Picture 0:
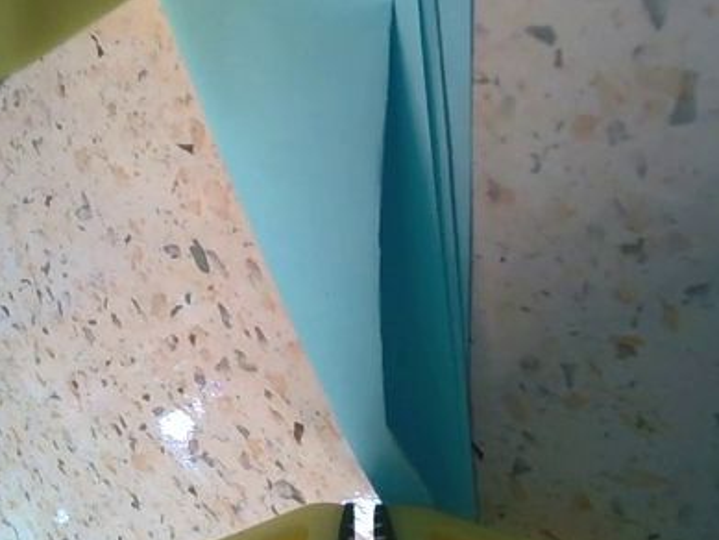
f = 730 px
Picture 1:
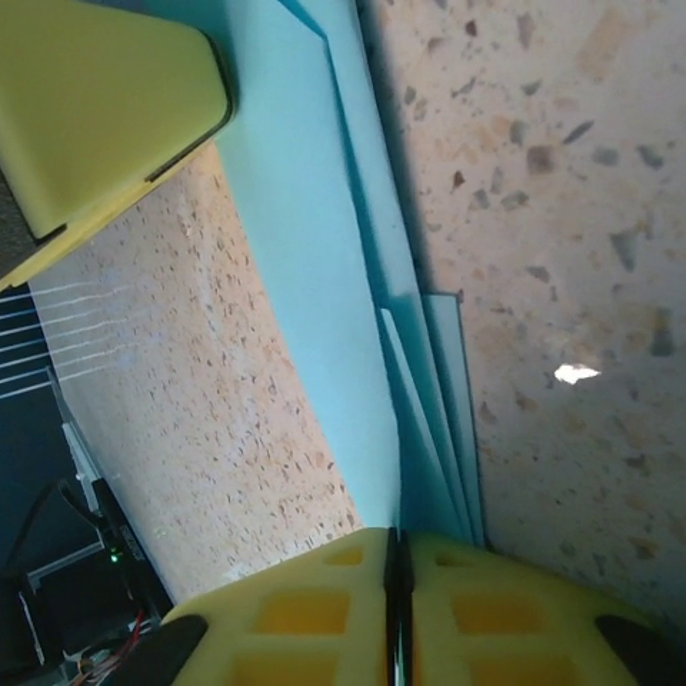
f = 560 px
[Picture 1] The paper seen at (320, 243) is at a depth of 9.1 cm.
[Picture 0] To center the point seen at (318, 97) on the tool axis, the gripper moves 0.6 cm to the left and 5.3 cm up.
